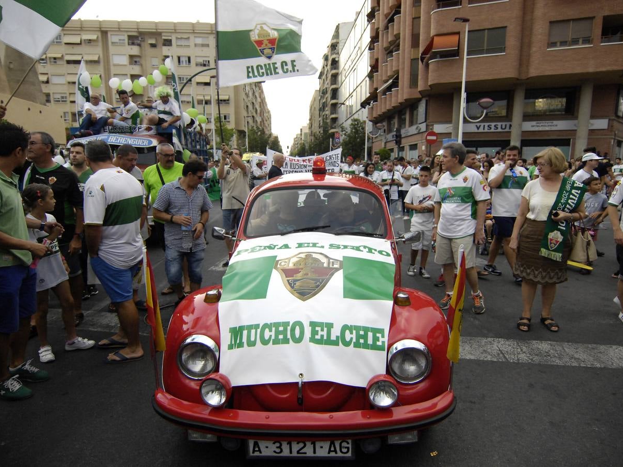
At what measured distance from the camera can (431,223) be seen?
21.6ft

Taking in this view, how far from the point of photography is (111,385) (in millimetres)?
3390

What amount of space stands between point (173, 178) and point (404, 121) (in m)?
35.6

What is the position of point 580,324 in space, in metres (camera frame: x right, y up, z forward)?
(3.16, -1.07, 4.64)

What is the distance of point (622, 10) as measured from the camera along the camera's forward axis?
2355cm

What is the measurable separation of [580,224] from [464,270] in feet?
18.4

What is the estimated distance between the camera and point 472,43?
88.3ft

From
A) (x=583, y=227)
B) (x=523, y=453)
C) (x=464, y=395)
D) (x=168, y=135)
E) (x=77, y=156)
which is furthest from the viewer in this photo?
(x=168, y=135)

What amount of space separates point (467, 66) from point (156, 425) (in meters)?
29.1

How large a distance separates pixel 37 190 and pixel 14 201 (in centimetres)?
73

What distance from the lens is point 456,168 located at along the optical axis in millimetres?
4932

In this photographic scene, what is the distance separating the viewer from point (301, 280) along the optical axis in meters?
2.65

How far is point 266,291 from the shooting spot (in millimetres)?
2577

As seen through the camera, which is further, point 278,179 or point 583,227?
point 583,227

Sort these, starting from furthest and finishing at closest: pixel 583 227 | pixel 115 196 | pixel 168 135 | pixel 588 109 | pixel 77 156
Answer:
pixel 588 109, pixel 168 135, pixel 583 227, pixel 77 156, pixel 115 196

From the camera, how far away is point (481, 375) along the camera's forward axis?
3.45 meters

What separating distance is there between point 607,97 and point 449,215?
97.6ft

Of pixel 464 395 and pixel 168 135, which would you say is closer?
pixel 464 395

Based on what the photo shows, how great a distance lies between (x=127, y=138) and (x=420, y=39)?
26.9 metres

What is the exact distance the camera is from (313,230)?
3.48 meters

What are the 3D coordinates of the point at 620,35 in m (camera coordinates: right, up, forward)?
(19.13, 12.30, 24.45)

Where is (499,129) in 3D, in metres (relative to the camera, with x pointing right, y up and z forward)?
(13.73, 7.55, 28.88)
